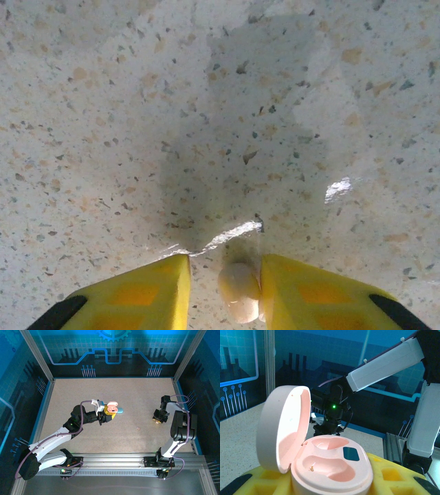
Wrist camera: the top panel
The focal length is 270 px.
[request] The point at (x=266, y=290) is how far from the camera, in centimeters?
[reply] 8.1 cm.
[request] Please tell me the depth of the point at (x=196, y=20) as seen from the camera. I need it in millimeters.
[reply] 70 mm.
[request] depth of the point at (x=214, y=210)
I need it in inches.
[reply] 3.6 in.
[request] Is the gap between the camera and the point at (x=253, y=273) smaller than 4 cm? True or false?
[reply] False.
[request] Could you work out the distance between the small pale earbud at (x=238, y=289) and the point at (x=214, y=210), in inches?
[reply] 1.1 in.
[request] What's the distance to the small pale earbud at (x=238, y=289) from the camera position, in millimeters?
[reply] 91 mm.
